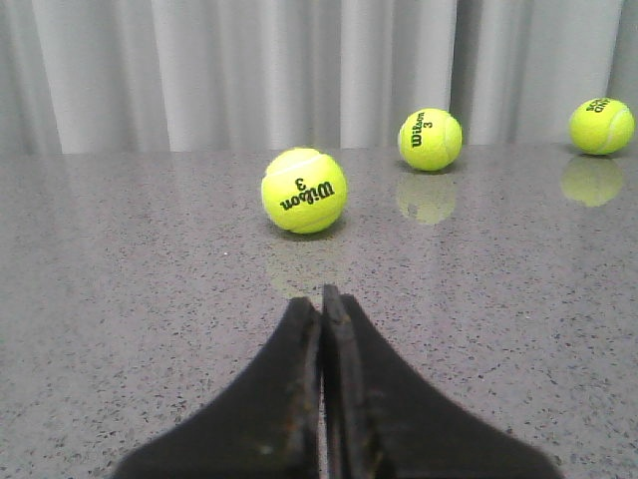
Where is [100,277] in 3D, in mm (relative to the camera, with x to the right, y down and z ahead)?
(-141, 37, 318)

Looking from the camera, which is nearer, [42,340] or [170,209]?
[42,340]

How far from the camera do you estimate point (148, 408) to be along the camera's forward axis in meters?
0.211

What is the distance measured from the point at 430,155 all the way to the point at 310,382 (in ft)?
1.408

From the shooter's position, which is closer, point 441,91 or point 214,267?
point 214,267

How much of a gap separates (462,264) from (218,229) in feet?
0.607

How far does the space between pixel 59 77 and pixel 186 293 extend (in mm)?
418

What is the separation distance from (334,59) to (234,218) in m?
0.289

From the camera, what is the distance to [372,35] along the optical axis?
1.927 feet

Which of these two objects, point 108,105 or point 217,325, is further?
point 108,105

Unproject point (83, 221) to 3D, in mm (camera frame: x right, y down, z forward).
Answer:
(-195, 1, 408)

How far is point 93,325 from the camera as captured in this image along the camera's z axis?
268mm

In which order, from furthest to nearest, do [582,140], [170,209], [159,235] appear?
[582,140] > [170,209] > [159,235]

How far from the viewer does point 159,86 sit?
599 mm

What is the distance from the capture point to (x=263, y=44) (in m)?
0.578

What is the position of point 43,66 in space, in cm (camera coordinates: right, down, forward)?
(-32.4, -18.0, 58.3)

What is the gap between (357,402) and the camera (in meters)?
0.068

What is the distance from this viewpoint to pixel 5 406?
0.214 m

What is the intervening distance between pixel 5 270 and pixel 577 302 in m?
0.358

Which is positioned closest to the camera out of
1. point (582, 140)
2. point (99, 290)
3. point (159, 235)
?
point (99, 290)

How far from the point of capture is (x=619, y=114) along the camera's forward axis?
528mm

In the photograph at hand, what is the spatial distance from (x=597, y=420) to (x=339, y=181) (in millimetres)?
213

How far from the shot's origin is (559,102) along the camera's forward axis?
63.1cm
